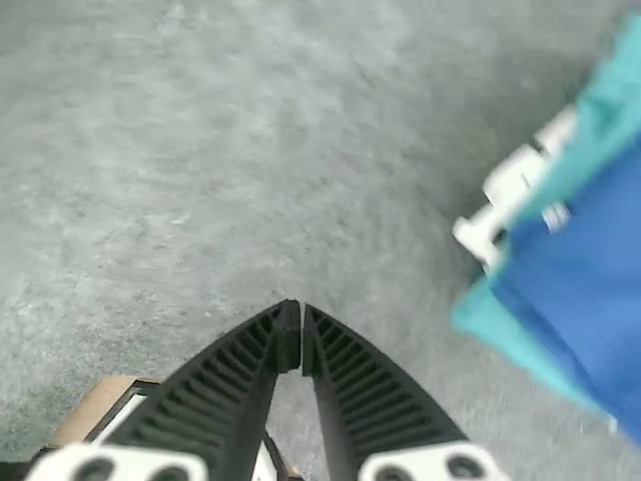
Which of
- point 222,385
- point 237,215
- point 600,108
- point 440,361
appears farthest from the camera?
point 440,361

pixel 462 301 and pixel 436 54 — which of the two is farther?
pixel 462 301

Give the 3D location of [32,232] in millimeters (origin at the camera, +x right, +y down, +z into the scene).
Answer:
(-150, -4, 228)

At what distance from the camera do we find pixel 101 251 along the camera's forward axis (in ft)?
0.764

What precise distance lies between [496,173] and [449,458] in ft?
0.639

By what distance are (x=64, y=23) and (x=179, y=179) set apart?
0.281ft

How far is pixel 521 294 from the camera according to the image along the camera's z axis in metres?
0.189

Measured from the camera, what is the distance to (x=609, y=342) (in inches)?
7.97

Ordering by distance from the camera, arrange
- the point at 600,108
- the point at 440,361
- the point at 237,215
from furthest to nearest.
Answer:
the point at 440,361 > the point at 237,215 > the point at 600,108

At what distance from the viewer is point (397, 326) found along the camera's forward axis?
0.845ft

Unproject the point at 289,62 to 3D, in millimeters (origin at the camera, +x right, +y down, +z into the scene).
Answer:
(-20, -87, 220)

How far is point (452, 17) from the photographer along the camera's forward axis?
8.70 inches

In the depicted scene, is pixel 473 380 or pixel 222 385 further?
pixel 473 380

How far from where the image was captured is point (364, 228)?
24.3cm

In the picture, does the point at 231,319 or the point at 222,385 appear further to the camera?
the point at 231,319

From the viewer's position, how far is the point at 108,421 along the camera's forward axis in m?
0.254

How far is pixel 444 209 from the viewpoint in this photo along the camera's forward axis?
24.4 cm

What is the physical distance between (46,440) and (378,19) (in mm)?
284

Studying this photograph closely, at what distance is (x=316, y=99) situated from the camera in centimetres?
22.5

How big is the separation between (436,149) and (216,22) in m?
0.124

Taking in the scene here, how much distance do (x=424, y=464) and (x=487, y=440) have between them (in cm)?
24.2

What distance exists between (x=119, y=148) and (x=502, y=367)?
244mm

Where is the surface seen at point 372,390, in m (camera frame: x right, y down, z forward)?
(0.009, 0.031, 0.095)
